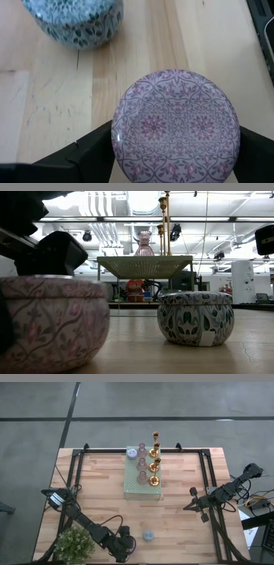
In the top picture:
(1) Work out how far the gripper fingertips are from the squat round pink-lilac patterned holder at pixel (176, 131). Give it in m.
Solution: ~0.030 meters
